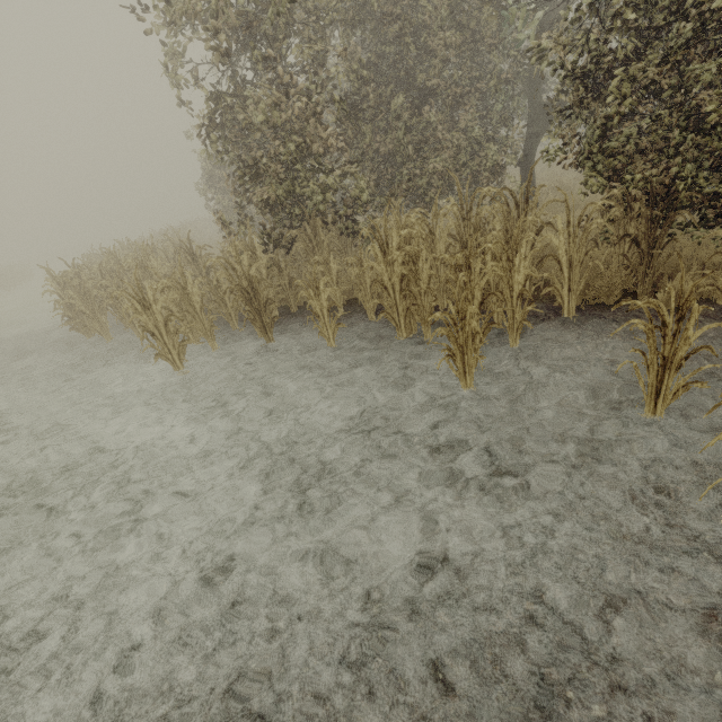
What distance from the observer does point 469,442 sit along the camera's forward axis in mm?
3520

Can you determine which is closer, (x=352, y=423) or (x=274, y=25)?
(x=352, y=423)

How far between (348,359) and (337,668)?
3.91 m

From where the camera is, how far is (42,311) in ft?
54.1

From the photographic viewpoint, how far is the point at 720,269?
487 cm

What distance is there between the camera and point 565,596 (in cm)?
223

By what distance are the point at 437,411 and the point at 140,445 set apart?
3907 millimetres

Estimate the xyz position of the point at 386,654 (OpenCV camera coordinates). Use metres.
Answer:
(0.15, 1.77, 2.18)

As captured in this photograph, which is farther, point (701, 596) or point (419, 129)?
point (419, 129)

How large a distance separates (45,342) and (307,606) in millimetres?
12595

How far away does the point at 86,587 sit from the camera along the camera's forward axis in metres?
3.07

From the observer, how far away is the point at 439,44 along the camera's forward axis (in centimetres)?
777

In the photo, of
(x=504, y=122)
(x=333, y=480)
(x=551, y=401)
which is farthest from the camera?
(x=504, y=122)

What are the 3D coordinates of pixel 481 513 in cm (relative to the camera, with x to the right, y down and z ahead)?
(94, 120, 284)

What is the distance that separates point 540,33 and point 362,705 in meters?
12.0

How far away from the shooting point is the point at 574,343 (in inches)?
180

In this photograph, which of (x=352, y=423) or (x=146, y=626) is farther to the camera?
(x=352, y=423)

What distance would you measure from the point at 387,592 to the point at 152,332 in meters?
5.54

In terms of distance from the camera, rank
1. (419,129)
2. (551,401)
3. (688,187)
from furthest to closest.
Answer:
(419,129) > (688,187) > (551,401)

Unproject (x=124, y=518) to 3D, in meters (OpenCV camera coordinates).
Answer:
(-2.42, 1.61, 3.69)

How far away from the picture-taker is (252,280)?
20.3 feet

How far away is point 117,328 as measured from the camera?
409 inches

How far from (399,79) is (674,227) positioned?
7020 millimetres
